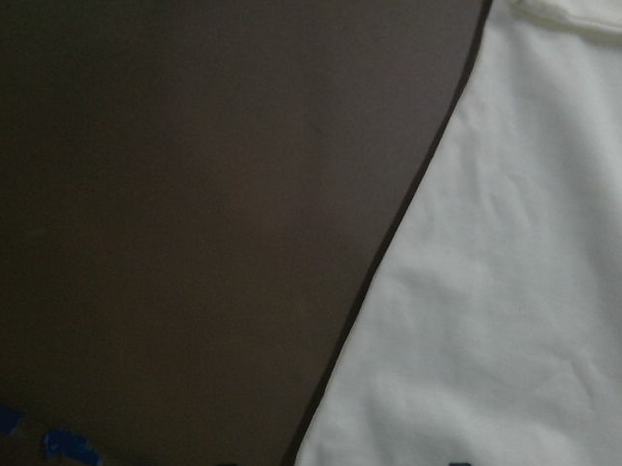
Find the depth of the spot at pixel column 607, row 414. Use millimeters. 209 millimeters
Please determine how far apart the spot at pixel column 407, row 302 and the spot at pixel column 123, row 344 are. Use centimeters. 12.5 centimeters
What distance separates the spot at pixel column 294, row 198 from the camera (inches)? 7.9 inches
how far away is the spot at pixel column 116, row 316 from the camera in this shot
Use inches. 7.6 inches
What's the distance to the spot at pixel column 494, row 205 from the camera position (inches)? 8.3 inches
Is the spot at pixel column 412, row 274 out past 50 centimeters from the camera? no
